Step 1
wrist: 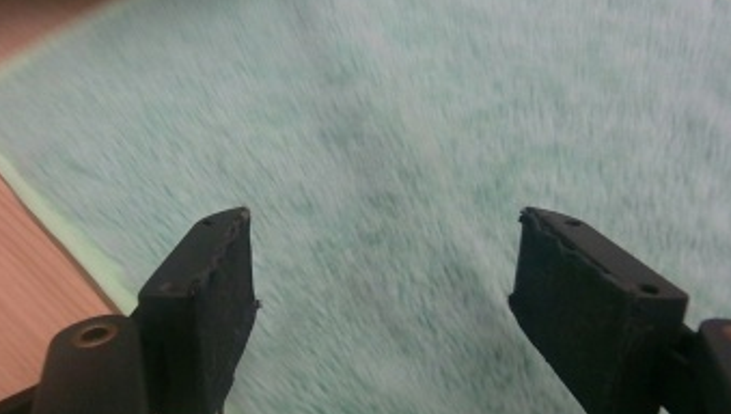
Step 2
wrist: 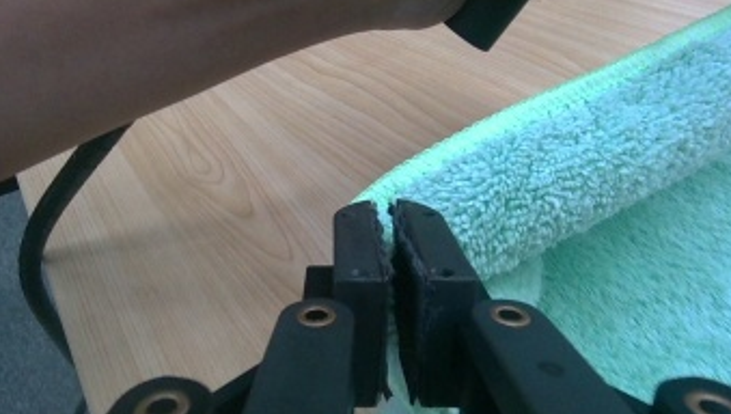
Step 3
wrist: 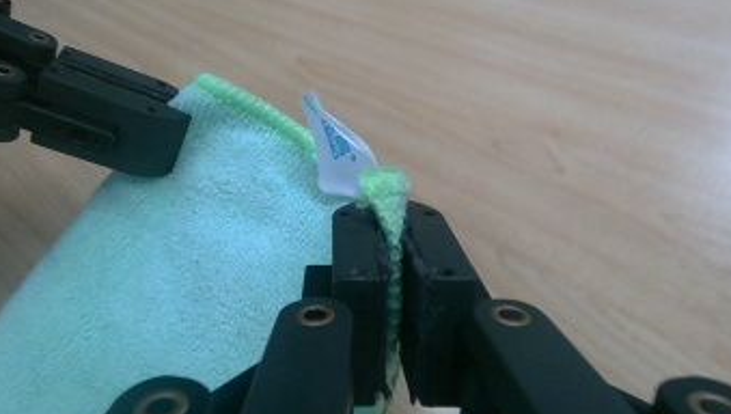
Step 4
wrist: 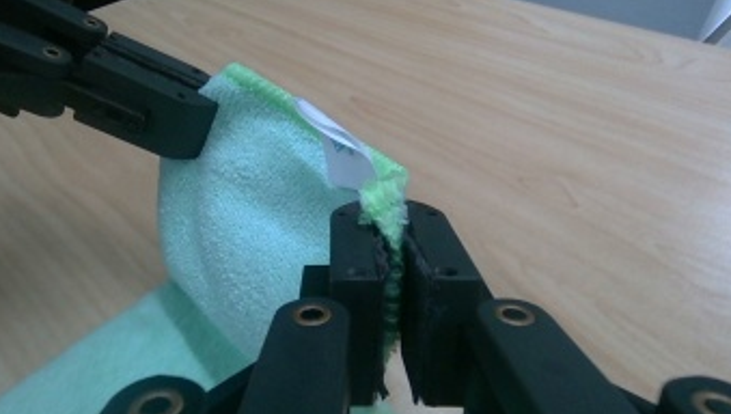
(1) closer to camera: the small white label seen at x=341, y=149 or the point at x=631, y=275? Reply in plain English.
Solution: The small white label seen at x=341, y=149 is nearer the lens.
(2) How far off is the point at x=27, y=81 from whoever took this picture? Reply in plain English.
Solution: Approximately 12.3 cm.
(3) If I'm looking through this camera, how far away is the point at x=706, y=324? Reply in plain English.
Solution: 18.5 cm, roughly.
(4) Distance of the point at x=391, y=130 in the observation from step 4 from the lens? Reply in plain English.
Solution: 28.6 cm, roughly.
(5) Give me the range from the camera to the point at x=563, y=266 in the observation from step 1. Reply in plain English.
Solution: Depth: 8.2 cm.
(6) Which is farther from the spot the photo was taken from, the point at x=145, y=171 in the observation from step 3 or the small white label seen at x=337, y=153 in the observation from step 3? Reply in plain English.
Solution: My answer is the point at x=145, y=171 in the observation from step 3.
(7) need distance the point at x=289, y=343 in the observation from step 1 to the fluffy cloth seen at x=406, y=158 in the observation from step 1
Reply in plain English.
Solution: Roughly 7.0 cm in a straight line.
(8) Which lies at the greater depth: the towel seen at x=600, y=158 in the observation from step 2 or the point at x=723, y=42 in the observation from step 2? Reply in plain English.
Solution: I'd go with the point at x=723, y=42 in the observation from step 2.
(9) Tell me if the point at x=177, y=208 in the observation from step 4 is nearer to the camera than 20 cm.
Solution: yep
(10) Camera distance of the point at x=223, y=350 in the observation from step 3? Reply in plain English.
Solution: The point at x=223, y=350 in the observation from step 3 sits about 10.0 cm away.
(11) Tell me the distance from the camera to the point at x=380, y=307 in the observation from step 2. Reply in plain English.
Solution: Somewhere near 7.6 cm.
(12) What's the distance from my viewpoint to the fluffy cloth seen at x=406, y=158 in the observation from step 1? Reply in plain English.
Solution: About 15.3 cm.
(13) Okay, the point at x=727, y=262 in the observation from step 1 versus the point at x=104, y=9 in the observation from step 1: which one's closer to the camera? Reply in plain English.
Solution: The point at x=727, y=262 in the observation from step 1 sits closer.
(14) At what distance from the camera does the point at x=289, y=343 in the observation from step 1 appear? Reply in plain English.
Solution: The depth is 11.8 cm.
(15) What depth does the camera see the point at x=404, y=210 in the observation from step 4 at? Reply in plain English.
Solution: About 9.6 cm.
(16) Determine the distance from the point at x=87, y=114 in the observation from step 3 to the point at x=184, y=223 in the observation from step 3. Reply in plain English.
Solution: Approximately 4.2 cm.
